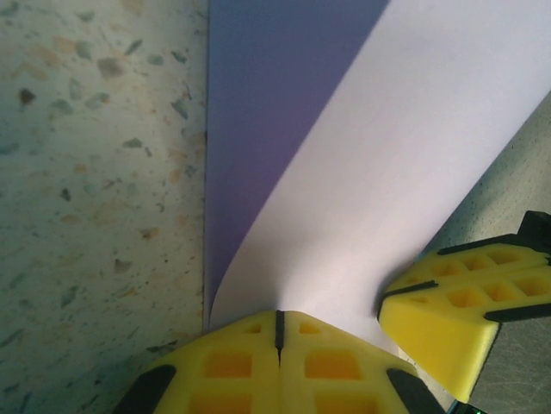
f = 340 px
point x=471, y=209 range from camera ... 0.19 m
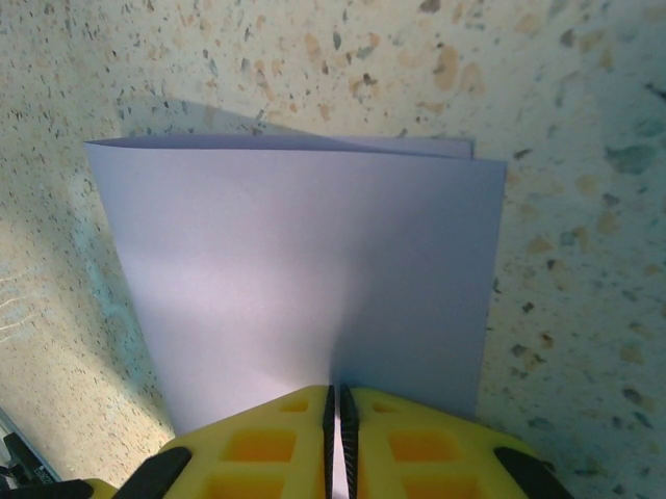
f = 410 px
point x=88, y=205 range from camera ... 0.14 m
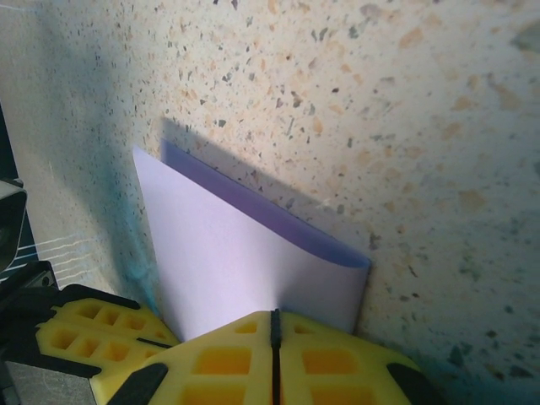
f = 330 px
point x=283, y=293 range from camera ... 0.09 m
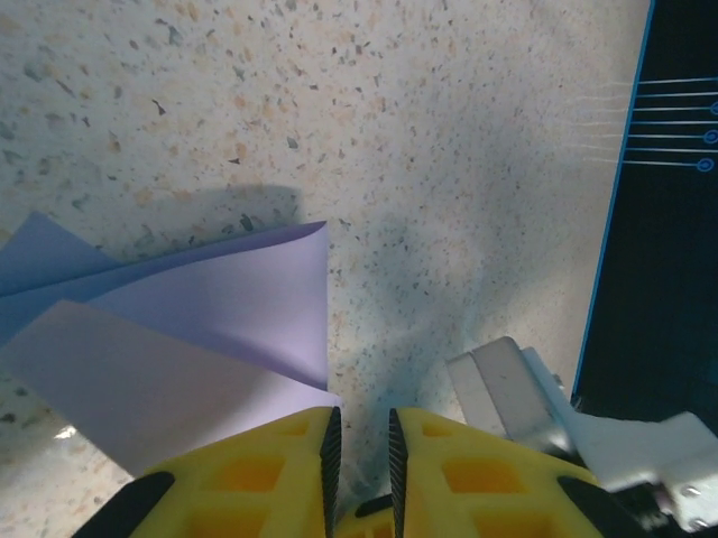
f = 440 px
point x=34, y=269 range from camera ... 0.08 m
